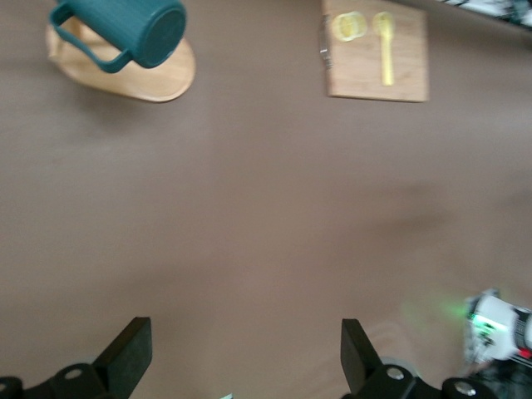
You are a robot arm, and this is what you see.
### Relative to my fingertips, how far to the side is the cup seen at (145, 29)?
106 mm to the left

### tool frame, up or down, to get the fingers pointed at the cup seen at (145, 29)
Up

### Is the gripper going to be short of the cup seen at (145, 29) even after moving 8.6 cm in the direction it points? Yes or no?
Yes

